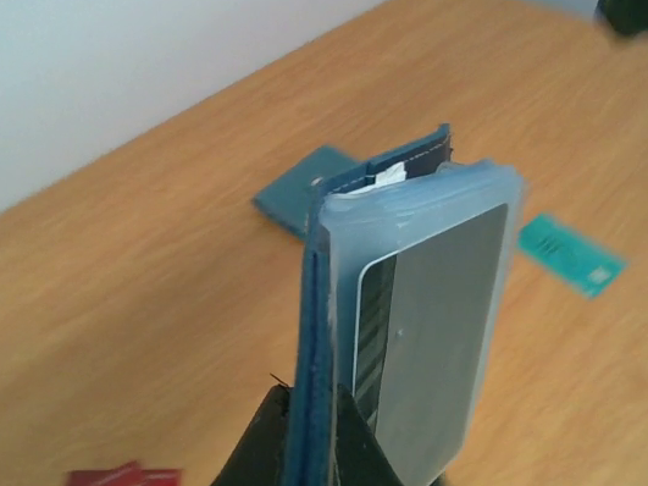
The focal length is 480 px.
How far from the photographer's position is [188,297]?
427 millimetres

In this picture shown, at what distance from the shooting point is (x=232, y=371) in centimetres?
38.0

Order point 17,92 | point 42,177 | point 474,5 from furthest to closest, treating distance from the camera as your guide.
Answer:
point 474,5
point 42,177
point 17,92

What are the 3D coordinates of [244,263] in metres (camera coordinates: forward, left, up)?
(0.449, 0.075, -0.019)

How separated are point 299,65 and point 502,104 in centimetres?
27.3

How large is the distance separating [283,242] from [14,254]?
11.00 inches

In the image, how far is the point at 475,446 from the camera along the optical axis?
0.333m

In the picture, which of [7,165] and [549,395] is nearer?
[549,395]

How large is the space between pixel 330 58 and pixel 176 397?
0.498 meters

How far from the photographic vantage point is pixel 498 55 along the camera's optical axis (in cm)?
63.8

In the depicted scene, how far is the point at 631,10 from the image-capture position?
13.8 centimetres

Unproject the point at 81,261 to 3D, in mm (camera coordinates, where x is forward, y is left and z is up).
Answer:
(462, 241, -19)

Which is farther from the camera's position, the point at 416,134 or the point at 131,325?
the point at 416,134

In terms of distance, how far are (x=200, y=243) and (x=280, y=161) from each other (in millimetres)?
136

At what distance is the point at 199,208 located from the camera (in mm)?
498

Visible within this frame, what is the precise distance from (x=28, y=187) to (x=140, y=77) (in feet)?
0.589

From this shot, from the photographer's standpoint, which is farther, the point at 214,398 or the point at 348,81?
the point at 348,81

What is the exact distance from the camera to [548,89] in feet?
1.914

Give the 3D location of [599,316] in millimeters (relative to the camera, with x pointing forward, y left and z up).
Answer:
(389, -221, -59)

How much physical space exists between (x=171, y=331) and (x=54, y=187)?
0.861ft

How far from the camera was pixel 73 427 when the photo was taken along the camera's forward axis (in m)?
0.357

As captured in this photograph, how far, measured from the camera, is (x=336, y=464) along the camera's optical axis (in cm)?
6.2

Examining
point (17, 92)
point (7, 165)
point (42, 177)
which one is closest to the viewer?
point (17, 92)
